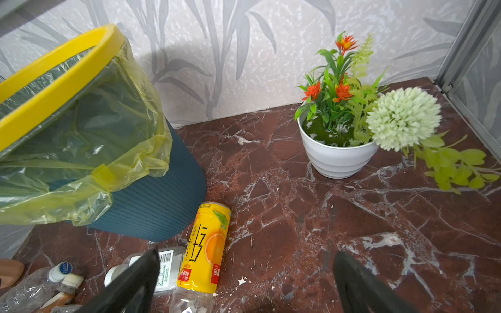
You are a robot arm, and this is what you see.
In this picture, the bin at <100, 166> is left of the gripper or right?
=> Left
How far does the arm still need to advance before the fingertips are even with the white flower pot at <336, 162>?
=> Approximately 174mm
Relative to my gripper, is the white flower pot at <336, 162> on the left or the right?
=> Right
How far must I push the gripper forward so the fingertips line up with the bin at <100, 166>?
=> Approximately 105mm
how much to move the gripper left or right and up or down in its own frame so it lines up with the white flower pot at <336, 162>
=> 144mm to the right; 39mm down
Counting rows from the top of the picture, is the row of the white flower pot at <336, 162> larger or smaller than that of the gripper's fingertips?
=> Smaller
